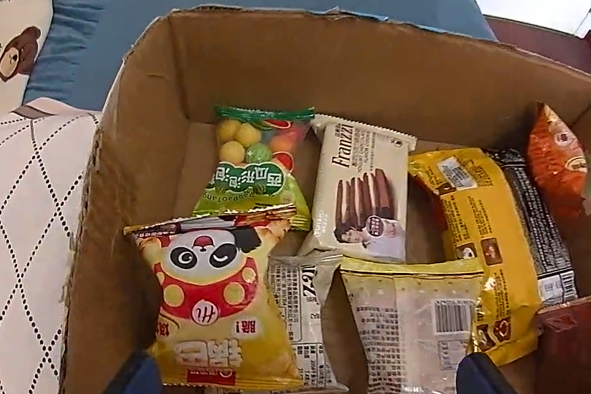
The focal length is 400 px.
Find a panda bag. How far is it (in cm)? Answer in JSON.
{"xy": [221, 331], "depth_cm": 17.4}
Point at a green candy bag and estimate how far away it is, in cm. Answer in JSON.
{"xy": [258, 144], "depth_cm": 25.3}
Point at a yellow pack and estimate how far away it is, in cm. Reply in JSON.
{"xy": [473, 197], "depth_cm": 25.0}
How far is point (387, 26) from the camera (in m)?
0.212
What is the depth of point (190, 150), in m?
0.276
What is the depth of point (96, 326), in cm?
14.8
